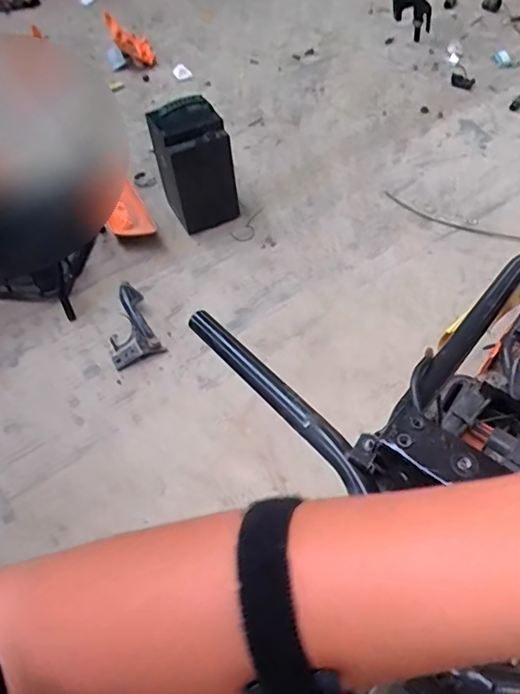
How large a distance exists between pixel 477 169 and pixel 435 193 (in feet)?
0.56

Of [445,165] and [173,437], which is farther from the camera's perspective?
[445,165]

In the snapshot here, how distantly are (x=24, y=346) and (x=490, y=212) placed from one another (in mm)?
1251

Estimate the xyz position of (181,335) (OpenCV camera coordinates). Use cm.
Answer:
(-17.7, -2.5, 119.4)

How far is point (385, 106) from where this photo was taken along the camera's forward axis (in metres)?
1.86

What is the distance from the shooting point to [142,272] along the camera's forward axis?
135.2 centimetres

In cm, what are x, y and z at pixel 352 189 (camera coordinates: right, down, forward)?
(27.3, -46.3, 155.9)

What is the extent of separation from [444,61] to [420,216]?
978 millimetres

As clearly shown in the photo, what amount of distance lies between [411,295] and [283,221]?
16.13 inches

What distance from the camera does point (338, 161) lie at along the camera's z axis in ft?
5.43

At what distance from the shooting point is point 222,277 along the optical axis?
1.32m

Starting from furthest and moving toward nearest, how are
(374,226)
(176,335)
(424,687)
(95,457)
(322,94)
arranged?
(322,94)
(374,226)
(176,335)
(95,457)
(424,687)

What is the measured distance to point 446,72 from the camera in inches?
78.13

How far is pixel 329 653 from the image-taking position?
7.35 inches

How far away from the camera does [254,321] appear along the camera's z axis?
123.8cm

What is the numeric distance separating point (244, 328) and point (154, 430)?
31.4 centimetres

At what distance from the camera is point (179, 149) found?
1.33 m

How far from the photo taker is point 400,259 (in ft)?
4.45

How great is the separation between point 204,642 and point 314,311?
1.07 m

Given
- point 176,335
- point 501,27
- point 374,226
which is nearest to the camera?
point 176,335

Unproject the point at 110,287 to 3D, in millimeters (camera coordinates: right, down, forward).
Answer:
(-361, -145, 1279)

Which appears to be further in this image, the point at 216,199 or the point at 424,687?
the point at 216,199

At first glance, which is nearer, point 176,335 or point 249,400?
point 249,400
